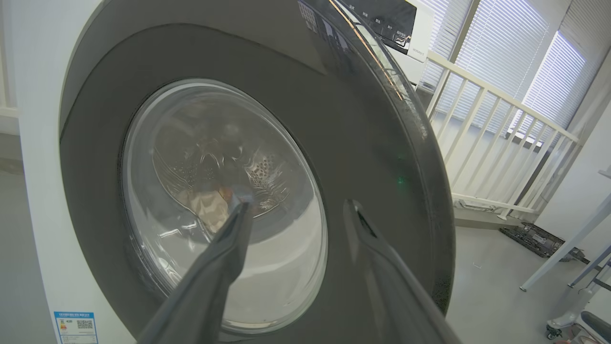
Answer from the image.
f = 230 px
**Question:** Please compute the straight-line distance between the white railing at x=501, y=120 and the surface at x=542, y=43. Reply in plain English.
**Answer:** About 0.56 metres, straight-line.

**Question:** Now find how far the surface at x=492, y=38 is from the surface at x=523, y=71. Reply in plain English.
**Answer:** Best guess: 0.34 metres.

**Question:** camera to the white railing at x=501, y=120 distance pls
Reply in plain English.
**Answer:** It's about 1.35 metres away.

**Question:** What's the z-distance of the surface at x=492, y=38 from the camera? Reply in plain English.
**Answer:** Close to 1.27 metres.

**Question:** Depth to the surface at x=438, y=284, please. Reply in plain English.
**Answer:** Somewhere near 0.15 metres.

